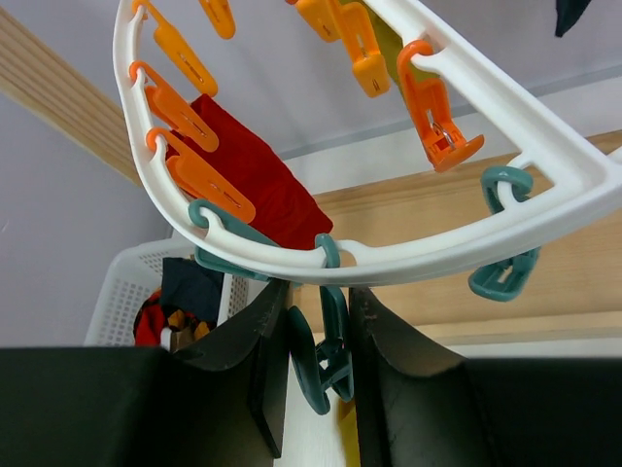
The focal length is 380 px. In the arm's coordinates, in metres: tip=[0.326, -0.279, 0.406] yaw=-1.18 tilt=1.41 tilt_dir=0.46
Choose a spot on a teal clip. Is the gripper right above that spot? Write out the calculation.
Teal clip: pixel (331, 355)
Going straight down, the gripper lands at: (318, 283)
Error right in the image ≈ 0.006 m
Error up in the image ≈ -0.028 m
Image right, in the arm's axes = (cos(yaw), sin(yaw)) = (cos(-1.18), sin(-1.18)) = (0.381, -0.925)
Image up, in the arm's axes = (-sin(yaw), cos(yaw)) = (0.925, 0.381)
Move = error right × image right + error up × image up = 0.006 × (0.381, -0.925) + (-0.028) × (0.925, 0.381) = (-0.024, -0.016) m
Goal = tip + move = (0.326, -0.279) + (-0.024, -0.016) = (0.302, -0.295) m
Distance to move = √((-0.024)² + (-0.016)²) = 0.029 m
Lined up (within 0.02 m)? 0.029 ≥ 0.02, so no
